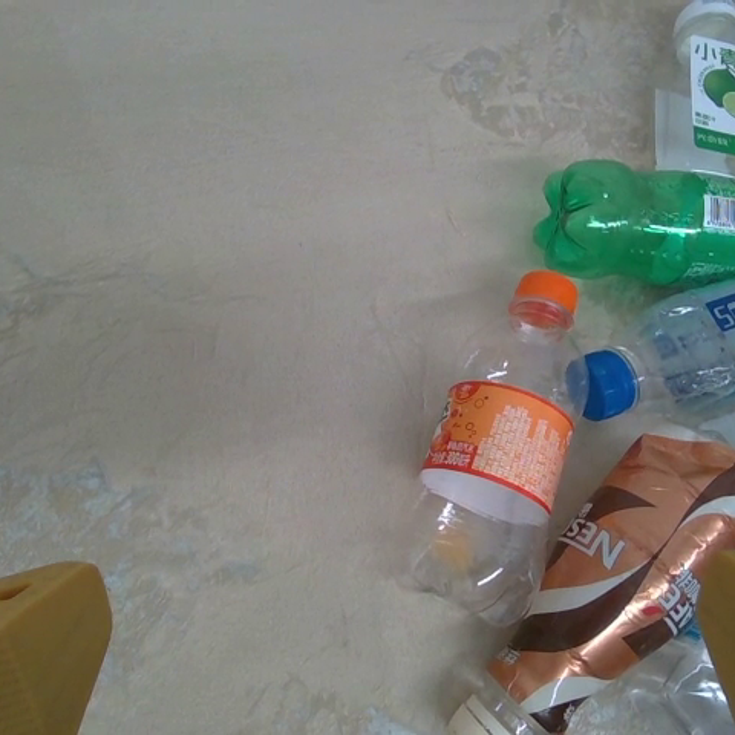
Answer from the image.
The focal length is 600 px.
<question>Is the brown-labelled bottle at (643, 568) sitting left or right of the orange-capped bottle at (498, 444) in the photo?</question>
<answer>right</answer>
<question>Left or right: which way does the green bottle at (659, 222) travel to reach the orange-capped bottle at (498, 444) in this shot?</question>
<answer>left</answer>
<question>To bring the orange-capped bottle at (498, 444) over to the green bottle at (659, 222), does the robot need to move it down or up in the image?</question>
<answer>up</answer>
